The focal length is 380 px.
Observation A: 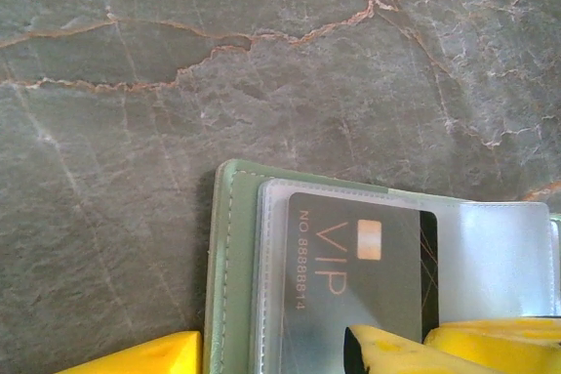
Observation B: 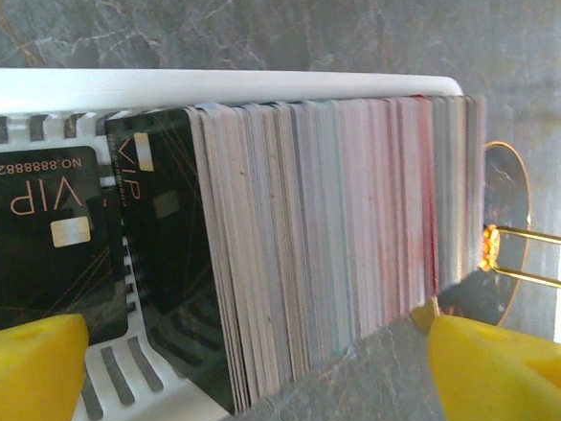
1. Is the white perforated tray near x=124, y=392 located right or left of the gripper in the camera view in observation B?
left
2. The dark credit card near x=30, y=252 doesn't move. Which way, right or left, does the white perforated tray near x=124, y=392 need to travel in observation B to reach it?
left
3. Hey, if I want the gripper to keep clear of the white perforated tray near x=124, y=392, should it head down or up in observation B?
up
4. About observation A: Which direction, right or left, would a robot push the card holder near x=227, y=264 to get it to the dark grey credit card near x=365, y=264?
right
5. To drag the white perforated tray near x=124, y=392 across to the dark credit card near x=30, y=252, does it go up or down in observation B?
up
